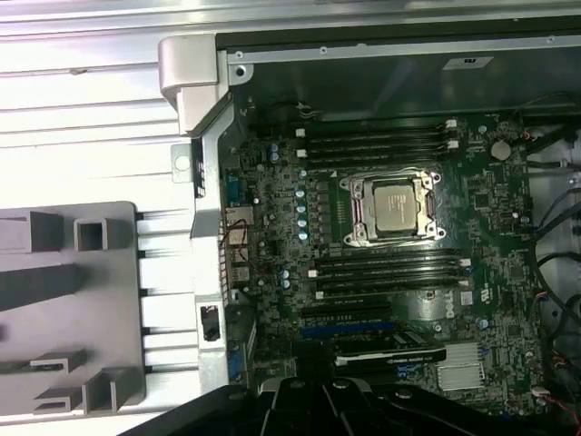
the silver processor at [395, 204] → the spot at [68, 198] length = 33.5 centimetres
